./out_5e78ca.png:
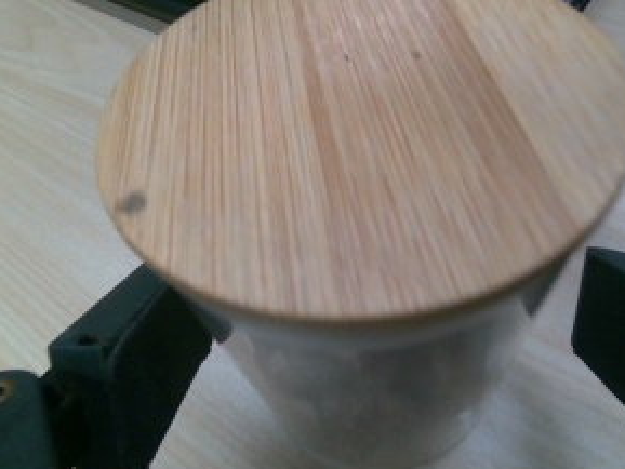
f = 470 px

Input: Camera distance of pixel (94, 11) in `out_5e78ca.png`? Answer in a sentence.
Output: Pixel (94, 11) in `out_5e78ca.png` sits 267 millimetres from the camera.
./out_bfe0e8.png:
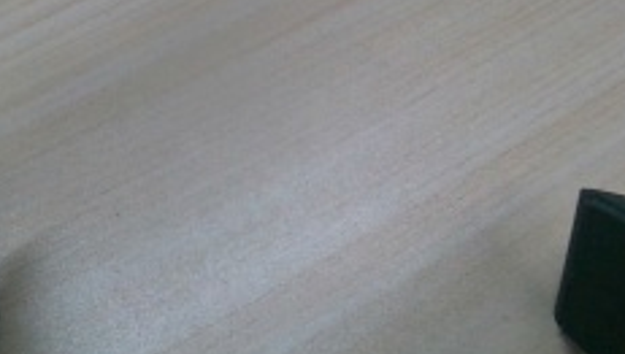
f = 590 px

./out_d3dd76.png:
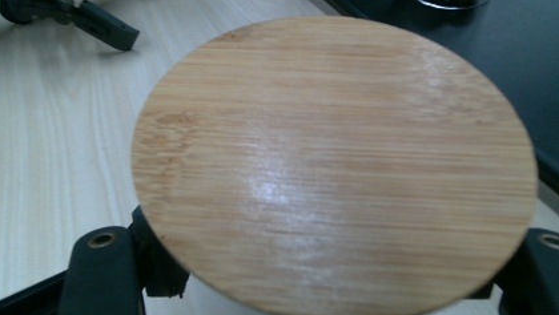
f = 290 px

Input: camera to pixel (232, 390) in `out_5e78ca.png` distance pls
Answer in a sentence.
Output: Relative to the camera, pixel (232, 390) in `out_5e78ca.png` sits at a depth of 129 millimetres.
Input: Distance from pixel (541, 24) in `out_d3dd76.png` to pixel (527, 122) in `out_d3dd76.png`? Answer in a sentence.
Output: The Euclidean distance from pixel (527, 122) in `out_d3dd76.png` to pixel (541, 24) in `out_d3dd76.png` measures 100 millimetres.
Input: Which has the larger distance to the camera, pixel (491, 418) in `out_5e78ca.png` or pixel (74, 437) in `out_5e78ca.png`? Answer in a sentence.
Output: Given pixel (491, 418) in `out_5e78ca.png` and pixel (74, 437) in `out_5e78ca.png`, the farther one from the lens is pixel (491, 418) in `out_5e78ca.png`.
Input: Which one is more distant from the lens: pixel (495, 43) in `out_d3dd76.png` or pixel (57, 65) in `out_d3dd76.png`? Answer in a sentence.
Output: Looking at pixel (495, 43) in `out_d3dd76.png` and pixel (57, 65) in `out_d3dd76.png`, the one further back is pixel (57, 65) in `out_d3dd76.png`.
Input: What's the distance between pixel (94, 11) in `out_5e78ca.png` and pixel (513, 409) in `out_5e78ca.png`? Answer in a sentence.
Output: The distance of pixel (94, 11) in `out_5e78ca.png` from pixel (513, 409) in `out_5e78ca.png` is about 282 millimetres.
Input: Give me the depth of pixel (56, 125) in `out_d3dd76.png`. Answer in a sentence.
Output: Pixel (56, 125) in `out_d3dd76.png` lies at roughly 193 millimetres from the camera.
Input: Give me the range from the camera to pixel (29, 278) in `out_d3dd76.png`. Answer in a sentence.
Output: Pixel (29, 278) in `out_d3dd76.png` has a depth from the camera of 136 millimetres.
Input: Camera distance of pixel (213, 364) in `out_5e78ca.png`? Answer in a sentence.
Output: The picture puts pixel (213, 364) in `out_5e78ca.png` at a depth of 134 millimetres.
